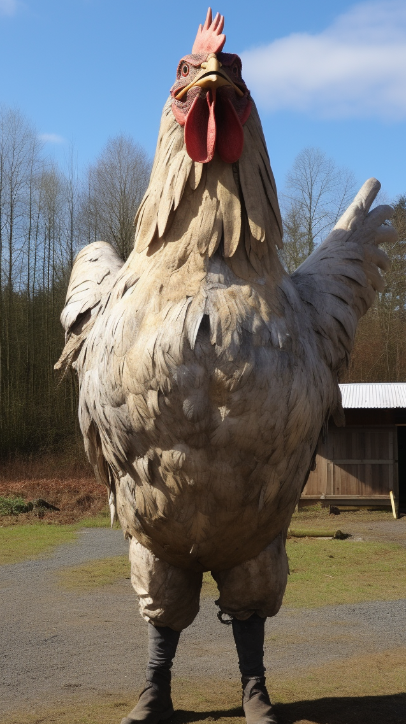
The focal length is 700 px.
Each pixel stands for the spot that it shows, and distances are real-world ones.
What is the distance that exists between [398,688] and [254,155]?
3466 millimetres

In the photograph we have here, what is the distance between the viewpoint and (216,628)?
251 inches

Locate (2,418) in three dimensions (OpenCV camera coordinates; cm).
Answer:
(-652, 185, 2266)

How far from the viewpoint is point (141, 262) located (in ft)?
10.3

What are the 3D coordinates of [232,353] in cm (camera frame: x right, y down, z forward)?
(11, -3, 270)

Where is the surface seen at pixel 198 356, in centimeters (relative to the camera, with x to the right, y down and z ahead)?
(-2, -2, 269)

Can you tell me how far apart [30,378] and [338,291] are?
2088cm

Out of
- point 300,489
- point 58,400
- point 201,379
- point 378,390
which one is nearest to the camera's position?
point 201,379

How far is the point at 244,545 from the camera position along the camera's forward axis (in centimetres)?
316

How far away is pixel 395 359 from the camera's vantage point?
25.2 m

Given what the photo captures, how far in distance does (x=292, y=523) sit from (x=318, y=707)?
32.7ft

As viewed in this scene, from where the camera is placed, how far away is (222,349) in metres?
2.70

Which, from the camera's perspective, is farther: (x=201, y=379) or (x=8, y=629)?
(x=8, y=629)

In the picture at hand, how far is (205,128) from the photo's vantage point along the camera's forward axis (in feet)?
9.23

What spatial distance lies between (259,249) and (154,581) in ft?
5.48

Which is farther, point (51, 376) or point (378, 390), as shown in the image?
point (51, 376)

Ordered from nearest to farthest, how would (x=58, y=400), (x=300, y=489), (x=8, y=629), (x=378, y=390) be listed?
1. (x=300, y=489)
2. (x=8, y=629)
3. (x=378, y=390)
4. (x=58, y=400)

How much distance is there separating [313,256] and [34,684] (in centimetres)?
333

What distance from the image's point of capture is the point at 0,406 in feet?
74.5

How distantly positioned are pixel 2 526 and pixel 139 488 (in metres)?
10.8

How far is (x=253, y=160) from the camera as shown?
9.69ft

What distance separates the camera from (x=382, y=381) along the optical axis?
82.3ft
